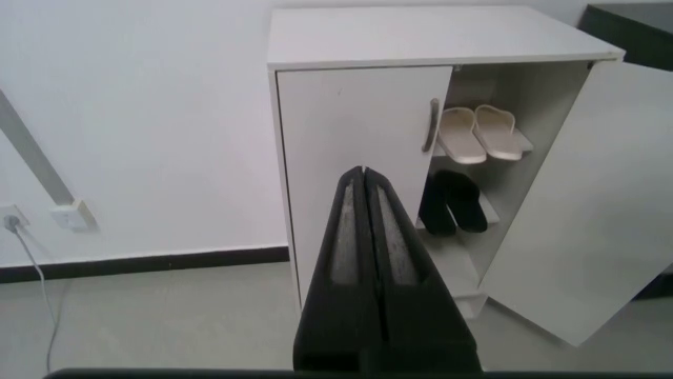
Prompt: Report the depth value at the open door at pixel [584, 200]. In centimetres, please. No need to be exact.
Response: 70 cm

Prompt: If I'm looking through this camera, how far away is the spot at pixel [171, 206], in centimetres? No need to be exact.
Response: 103 cm

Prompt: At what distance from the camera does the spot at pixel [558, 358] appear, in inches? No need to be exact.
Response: 41 in

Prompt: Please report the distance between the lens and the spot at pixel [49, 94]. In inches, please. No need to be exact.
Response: 30 in

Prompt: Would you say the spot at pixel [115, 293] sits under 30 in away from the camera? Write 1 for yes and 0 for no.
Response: 0

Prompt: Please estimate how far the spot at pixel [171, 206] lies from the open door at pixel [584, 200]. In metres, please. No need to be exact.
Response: 1.05 m

